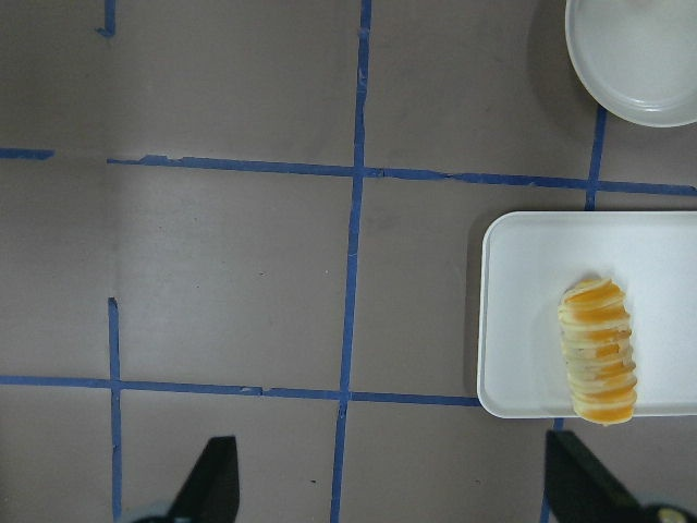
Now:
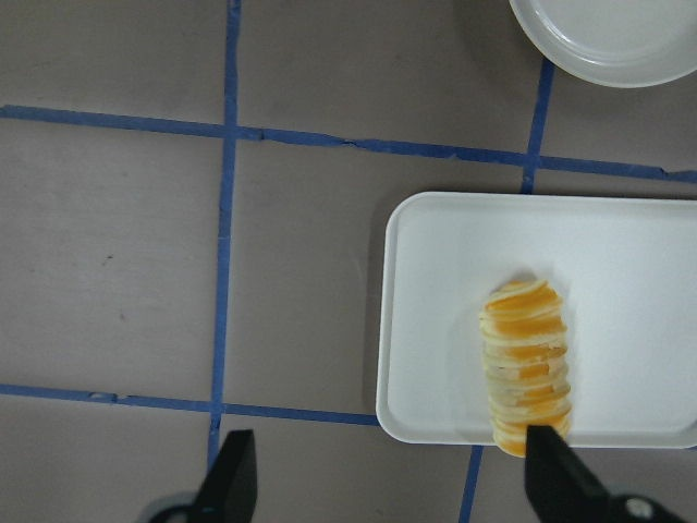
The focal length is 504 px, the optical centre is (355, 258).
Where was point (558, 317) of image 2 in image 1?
[622, 307]
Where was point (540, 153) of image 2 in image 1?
[599, 178]
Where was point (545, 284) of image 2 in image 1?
[610, 281]
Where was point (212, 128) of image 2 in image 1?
[344, 169]
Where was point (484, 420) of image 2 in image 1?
[563, 397]
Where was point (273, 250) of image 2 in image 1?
[391, 263]
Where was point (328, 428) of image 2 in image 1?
[435, 410]
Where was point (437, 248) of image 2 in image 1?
[521, 256]
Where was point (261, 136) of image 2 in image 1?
[383, 174]
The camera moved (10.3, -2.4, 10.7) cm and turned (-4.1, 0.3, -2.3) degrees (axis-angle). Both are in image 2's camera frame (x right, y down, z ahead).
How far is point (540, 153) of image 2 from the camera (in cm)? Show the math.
Match in image 1: (599, 178)
Lens distortion: small
Corrected for the turn = (599, 178) rotated by (4.1, -0.3, 2.3) degrees = (603, 151)
Disparity in x = 603 - 540 = 63 px
Pixels from centre = 603 - 355 = 248 px
Depth = (focal length * move right - pixels from centre * move ahead) / disparity = (504 * 10.3 - 248 * 10.7) / 63 = (5191.2 - 2653.6) / 63 = 2537.6 / 63 = 40.3 cm
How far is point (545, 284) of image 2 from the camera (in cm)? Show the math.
Match in image 1: (610, 281)
Lens distortion: small
Corrected for the turn = (610, 281) rotated by (4.1, -0.3, 2.3) degrees = (606, 255)
Disparity in x = 606 - 545 = 61 px
Pixels from centre = 606 - 355 = 251 px
Depth = (focal length * move right - pixels from centre * move ahead) / disparity = (504 * 10.3 - 251 * 10.7) / 61 = (5191.2 - 2685.7) / 61 = 2505.5 / 61 = 41.1 cm
